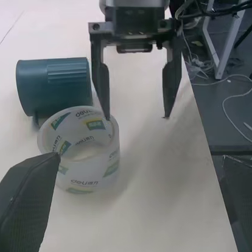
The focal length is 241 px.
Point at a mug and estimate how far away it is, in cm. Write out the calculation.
Pixel: (53, 82)
Opposite edges: (18, 93), (90, 86)
Size in the image = sqrt((90 - 18)**2 + (93 - 86)**2) = 72 px
Actual size ~ 9.1 cm
Depth = focal length * actual size / size in the image = 241 * 9.1 / 72 = 30.5 cm
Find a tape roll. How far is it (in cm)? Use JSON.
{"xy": [81, 150], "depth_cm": 28.8}
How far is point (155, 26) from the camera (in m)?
0.208
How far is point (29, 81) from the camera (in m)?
0.298
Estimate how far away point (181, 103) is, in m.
0.369
